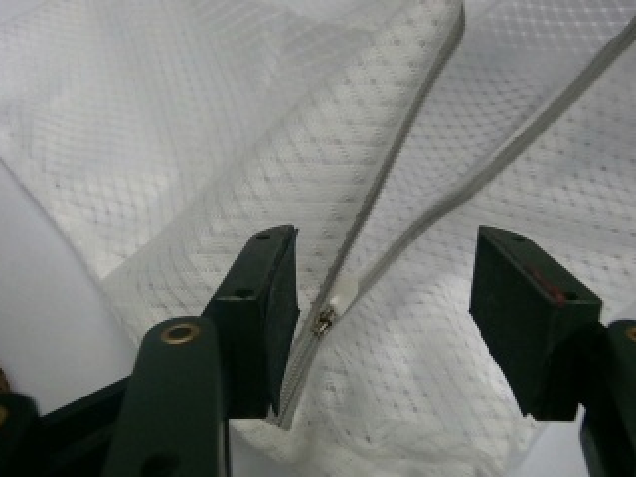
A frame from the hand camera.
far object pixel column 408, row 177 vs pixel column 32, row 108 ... pixel column 32, row 108
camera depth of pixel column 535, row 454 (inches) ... 6.2
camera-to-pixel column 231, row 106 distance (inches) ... 9.4
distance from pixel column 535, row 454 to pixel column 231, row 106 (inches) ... 8.5
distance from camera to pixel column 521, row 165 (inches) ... 8.4
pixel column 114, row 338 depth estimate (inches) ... 7.3
